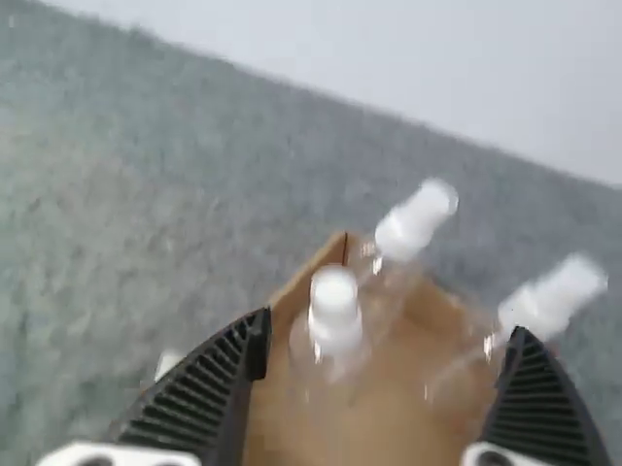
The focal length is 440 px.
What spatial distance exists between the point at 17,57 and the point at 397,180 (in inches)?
18.85

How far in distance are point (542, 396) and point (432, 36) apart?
1.523ft

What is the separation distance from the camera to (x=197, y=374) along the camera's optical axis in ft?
0.354

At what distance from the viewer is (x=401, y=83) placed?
1.717 ft

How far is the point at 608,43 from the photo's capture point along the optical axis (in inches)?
16.22

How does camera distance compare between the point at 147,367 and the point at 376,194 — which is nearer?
the point at 147,367

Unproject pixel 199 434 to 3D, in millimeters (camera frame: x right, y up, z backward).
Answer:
(-24, -41, -90)

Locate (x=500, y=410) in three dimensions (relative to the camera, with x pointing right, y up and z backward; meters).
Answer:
(0.034, -0.033, -0.082)

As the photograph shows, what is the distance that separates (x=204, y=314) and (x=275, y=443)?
10.9cm

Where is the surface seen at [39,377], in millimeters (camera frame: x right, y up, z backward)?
(-193, -99, -302)

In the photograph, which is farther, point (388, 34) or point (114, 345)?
point (388, 34)

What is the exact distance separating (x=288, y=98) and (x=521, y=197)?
292mm

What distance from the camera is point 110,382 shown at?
0.305 meters

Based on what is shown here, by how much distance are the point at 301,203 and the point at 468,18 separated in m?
0.250

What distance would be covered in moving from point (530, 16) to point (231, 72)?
342 millimetres

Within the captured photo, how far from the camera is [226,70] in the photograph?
559mm

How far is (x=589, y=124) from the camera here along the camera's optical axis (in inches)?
18.76

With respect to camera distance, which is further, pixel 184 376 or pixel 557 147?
pixel 557 147

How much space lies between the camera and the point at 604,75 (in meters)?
0.435

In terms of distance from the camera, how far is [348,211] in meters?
0.443

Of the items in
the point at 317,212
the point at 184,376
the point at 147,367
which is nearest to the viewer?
the point at 184,376

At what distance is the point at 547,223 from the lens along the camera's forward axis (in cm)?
45.5

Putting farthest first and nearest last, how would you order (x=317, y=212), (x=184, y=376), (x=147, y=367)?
(x=317, y=212)
(x=147, y=367)
(x=184, y=376)
